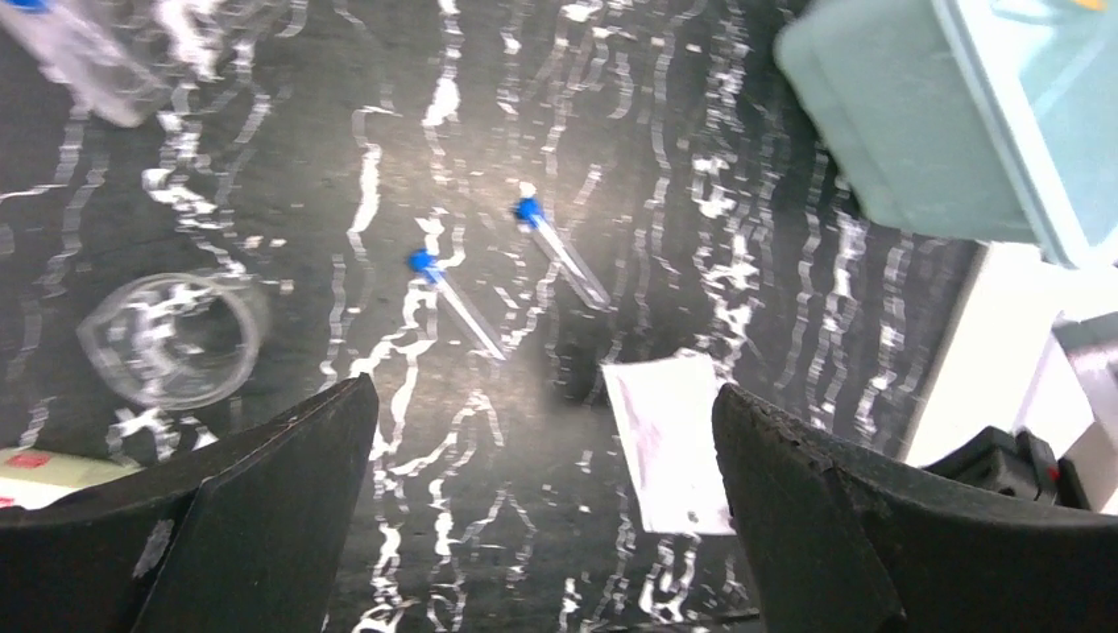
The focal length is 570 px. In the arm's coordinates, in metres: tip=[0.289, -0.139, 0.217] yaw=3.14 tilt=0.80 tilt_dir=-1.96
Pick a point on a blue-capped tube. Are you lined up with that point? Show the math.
Blue-capped tube: pixel (425, 264)
Where the gripper would land, going straight down: (420, 305)
Gap right in the picture ≈ 0.002 m
Gap up in the picture ≈ 0.024 m
Picture right, in the arm's axes = (cos(yaw), sin(yaw)) = (cos(3.14), sin(3.14)) = (-1.000, 0.002)
Picture up, in the arm's axes = (-sin(yaw), cos(yaw)) = (-0.002, -1.000)
Move = gap right × picture right + gap up × picture up = 0.002 × (-1.000, 0.002) + 0.024 × (-0.002, -1.000) = (-0.002, -0.024) m
Goal = tip + move = (0.289, -0.139) + (-0.002, -0.024) = (0.287, -0.163) m
Length of the move = √((-0.002)² + (-0.024)²) = 0.024 m
Lined up (within 0.02 m)? 0.024 ≥ 0.02, so no
